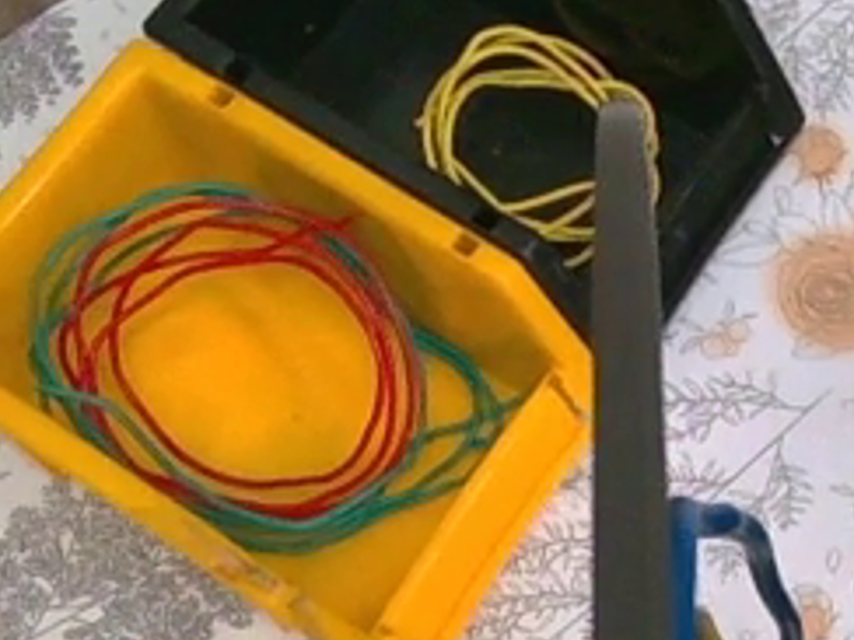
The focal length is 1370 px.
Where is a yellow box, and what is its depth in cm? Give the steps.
Location: (386, 596)
Opposite edges: (13, 185), (527, 524)
Size in pixels = √((527 - 13)² + (524 - 185)²) = 616 px
Physical size ≈ 18.1 cm
Depth = focal length × physical size / size in pixels = 1370 × 18.1 / 616 = 40.3 cm
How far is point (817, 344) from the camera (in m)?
0.483
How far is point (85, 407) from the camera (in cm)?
43.5
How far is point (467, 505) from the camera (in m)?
0.411
